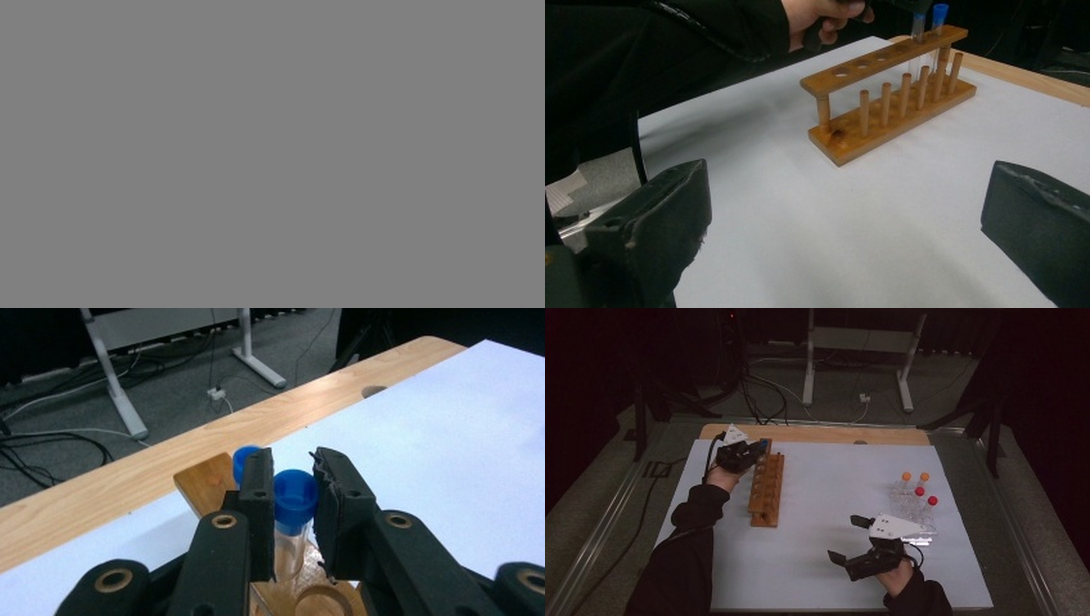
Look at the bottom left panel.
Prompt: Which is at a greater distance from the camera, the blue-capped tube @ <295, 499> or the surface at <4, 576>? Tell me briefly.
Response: That would be the surface at <4, 576>.

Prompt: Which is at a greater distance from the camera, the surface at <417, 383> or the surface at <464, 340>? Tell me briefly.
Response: That would be the surface at <464, 340>.

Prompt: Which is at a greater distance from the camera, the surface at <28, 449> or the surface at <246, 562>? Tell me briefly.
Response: That would be the surface at <28, 449>.

